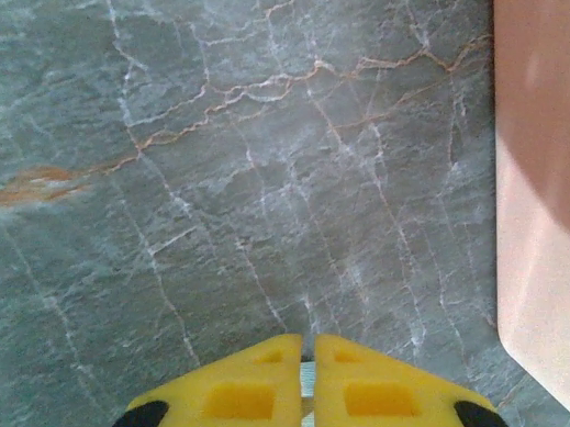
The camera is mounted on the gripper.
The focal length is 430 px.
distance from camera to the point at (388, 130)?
approximately 9.4 cm
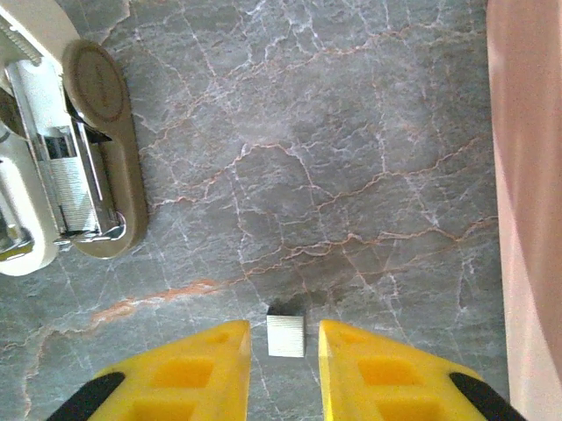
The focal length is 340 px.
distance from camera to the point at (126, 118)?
approximately 11.0 cm
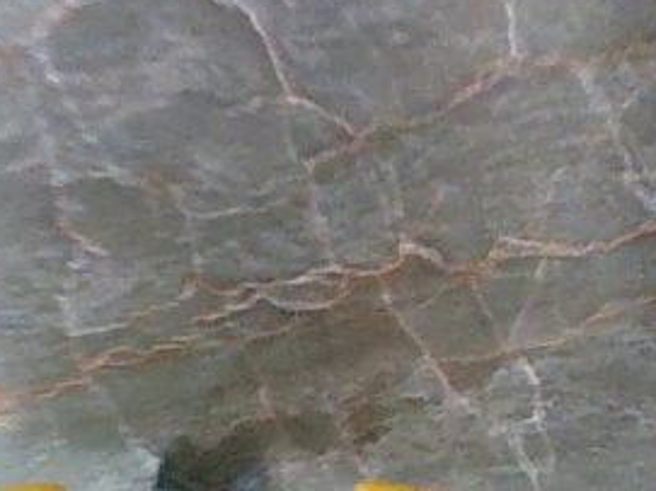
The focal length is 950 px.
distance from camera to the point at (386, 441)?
approximately 10.9 cm
